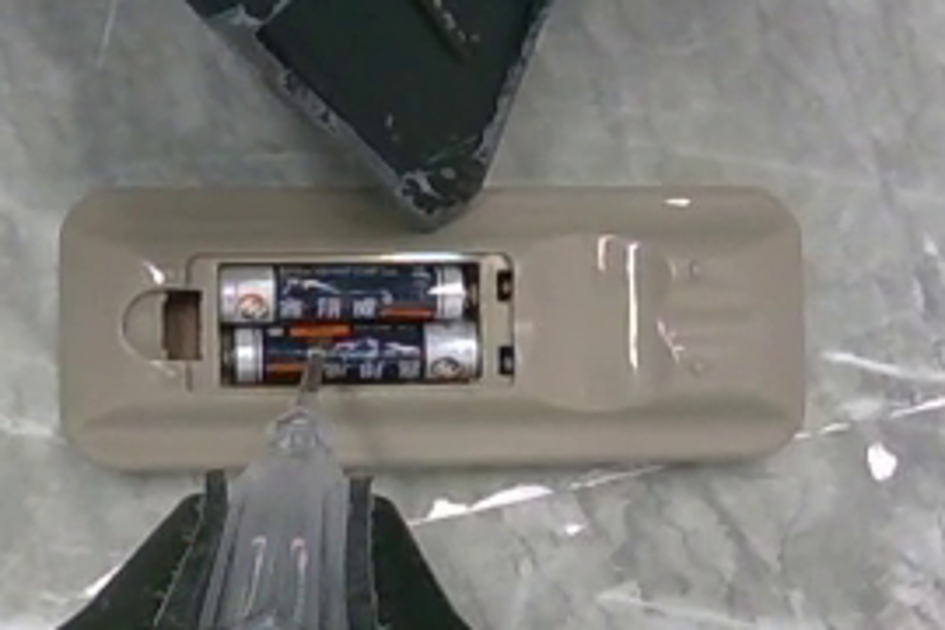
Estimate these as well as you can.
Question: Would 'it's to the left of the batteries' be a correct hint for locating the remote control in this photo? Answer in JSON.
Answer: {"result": "no"}

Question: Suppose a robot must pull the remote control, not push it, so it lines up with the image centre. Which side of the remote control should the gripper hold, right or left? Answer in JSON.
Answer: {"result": "left"}

